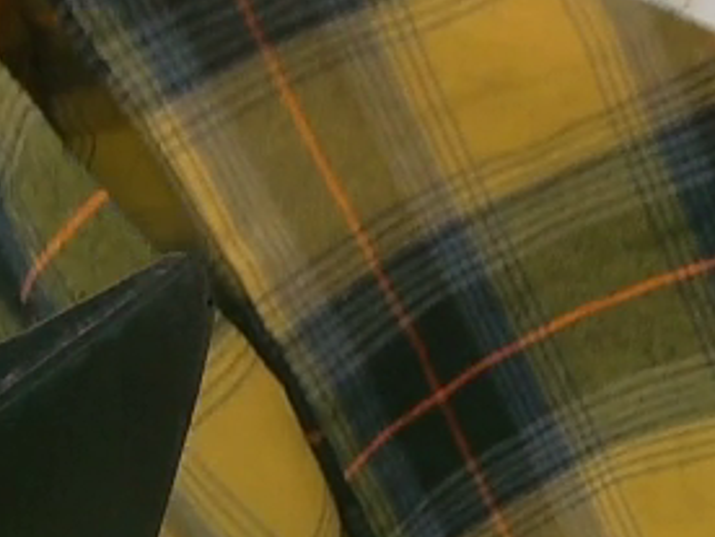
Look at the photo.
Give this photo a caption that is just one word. Plaid
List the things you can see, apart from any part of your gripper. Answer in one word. Fabric
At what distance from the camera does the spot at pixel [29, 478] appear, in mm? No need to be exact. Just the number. 101
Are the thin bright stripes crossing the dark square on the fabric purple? No, they're orange.
